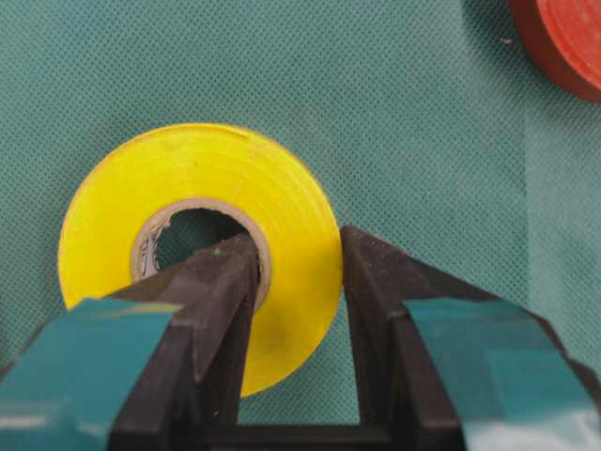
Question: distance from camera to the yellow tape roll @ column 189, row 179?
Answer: about 143 millimeters

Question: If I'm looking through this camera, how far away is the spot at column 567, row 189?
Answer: about 170 millimeters

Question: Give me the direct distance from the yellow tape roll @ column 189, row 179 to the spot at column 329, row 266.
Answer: about 40 millimeters

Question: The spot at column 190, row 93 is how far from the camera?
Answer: about 168 millimeters

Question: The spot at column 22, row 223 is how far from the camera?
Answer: about 174 millimeters

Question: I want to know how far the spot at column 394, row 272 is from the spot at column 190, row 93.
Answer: about 86 millimeters

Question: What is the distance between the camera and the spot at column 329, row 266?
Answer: about 148 millimeters

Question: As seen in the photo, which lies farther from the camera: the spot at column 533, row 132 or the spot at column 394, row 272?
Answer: the spot at column 533, row 132

